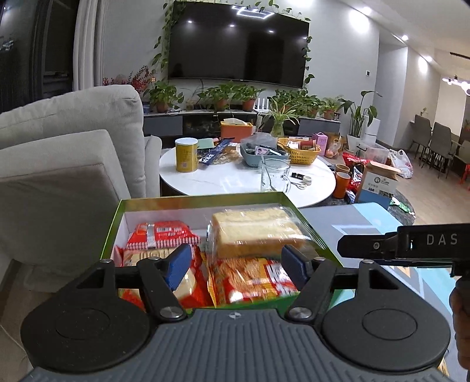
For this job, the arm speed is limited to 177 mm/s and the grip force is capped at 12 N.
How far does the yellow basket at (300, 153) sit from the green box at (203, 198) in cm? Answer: 68.0 cm
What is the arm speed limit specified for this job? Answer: 177 mm/s
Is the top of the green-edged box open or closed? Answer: The top is open.
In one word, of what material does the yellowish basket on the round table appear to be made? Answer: Wicker
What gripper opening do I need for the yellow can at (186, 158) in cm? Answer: 8.0 cm
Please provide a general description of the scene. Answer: A robot gripper with black fingers is positioned in front of a green-edged box that holds red and white packets and a light brown item. Behind the box stands a round white table bearing various objects, with pale seating to the left. Potted plants and large dark panes appear in the background.
